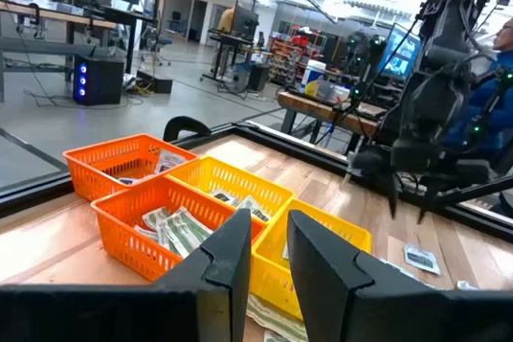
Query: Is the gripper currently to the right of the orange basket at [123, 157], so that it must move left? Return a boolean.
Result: True
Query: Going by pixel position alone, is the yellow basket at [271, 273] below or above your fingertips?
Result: Below
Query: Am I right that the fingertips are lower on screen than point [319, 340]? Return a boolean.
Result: False
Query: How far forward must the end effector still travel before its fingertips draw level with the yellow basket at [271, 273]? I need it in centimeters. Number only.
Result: 15.1
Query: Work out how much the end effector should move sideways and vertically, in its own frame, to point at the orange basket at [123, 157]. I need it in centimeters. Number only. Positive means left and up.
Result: (19.6, -8.4)
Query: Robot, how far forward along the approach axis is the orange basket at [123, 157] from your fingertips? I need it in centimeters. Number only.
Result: 36.3
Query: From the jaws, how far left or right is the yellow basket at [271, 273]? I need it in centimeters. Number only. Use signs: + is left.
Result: -1.7
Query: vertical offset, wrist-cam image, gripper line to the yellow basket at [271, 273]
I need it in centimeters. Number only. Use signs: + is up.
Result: -13.6
